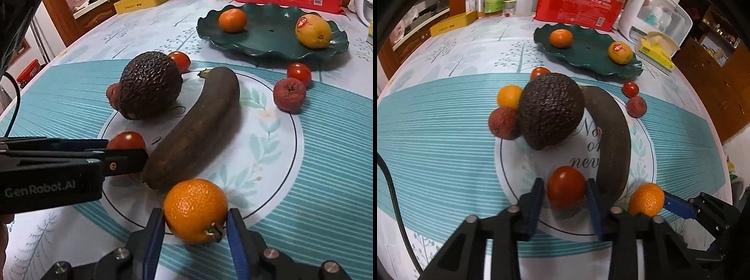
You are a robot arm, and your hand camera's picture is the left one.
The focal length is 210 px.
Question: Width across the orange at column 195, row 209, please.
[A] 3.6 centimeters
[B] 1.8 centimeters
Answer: A

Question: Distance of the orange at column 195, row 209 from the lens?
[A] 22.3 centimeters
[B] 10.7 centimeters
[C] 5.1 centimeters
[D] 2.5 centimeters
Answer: B

